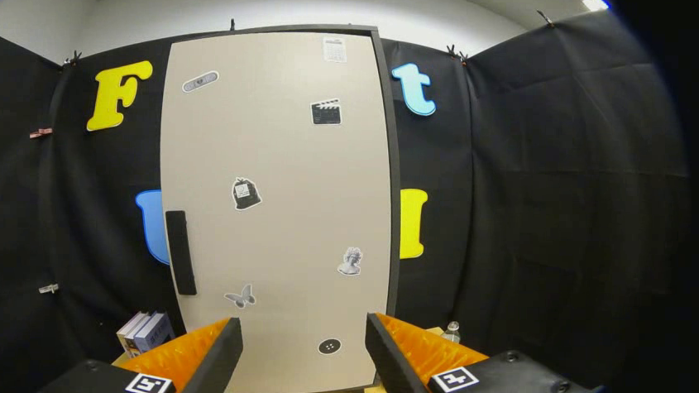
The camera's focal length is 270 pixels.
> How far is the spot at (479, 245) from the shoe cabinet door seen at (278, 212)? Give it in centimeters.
91.9 cm
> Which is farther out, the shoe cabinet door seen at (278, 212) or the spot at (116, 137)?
the spot at (116, 137)
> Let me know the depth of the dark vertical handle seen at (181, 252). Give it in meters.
0.327 m
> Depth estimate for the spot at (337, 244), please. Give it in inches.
15.5 in
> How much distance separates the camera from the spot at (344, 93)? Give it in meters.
0.396 m
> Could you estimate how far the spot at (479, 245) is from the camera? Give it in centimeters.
100.5 cm
